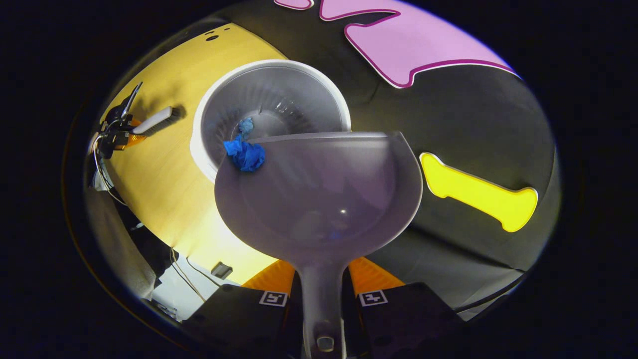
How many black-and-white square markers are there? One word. Two
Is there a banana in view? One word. No
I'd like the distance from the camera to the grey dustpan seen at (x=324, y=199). Approx. 17.1 centimetres
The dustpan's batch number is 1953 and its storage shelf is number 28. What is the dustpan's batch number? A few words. Batch number 1953
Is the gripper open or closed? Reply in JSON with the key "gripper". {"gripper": "closed"}
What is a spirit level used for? A spirit level is used to check whether a surface is level or upright.
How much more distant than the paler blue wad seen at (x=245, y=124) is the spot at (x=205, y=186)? Approx. 9.4 centimetres
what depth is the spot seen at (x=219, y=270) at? Approx. 38.3 centimetres
